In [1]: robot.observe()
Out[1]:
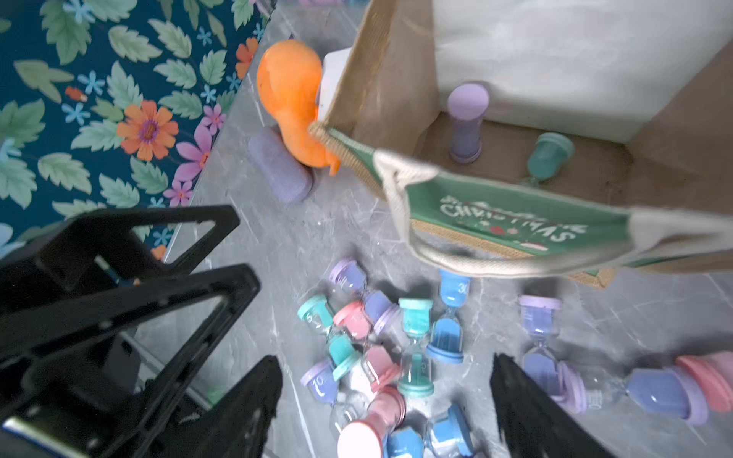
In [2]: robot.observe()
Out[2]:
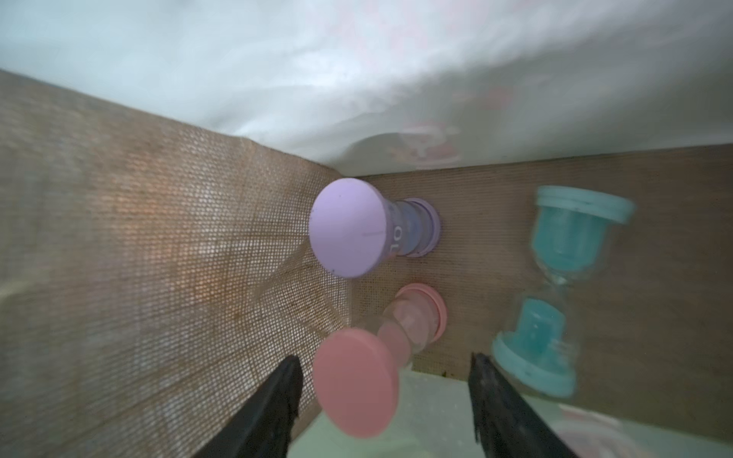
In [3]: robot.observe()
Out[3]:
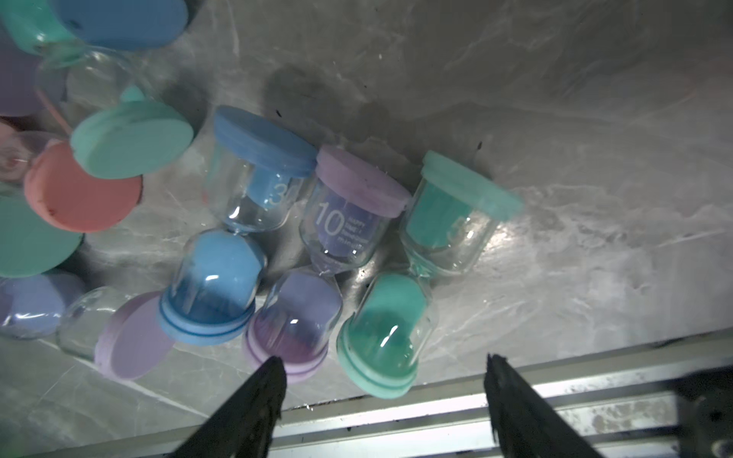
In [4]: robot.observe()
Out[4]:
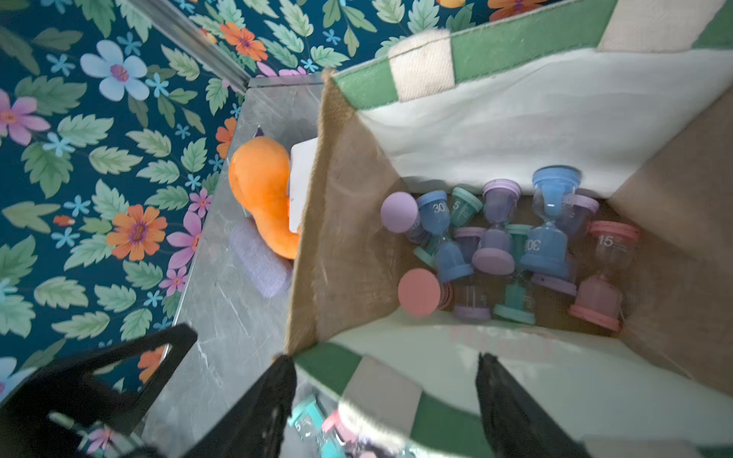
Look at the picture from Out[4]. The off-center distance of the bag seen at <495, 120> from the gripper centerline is 0.091 m to the right.
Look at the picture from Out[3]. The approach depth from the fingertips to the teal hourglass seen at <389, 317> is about 0.030 m.
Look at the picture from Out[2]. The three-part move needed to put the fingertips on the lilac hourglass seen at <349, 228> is 0.016 m to the left, 0.037 m up and 0.036 m forward.
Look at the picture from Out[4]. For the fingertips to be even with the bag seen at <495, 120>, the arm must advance 0.155 m.
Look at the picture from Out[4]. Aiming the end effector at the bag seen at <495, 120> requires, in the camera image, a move up.
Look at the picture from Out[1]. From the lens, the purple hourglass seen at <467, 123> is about 0.278 m away.
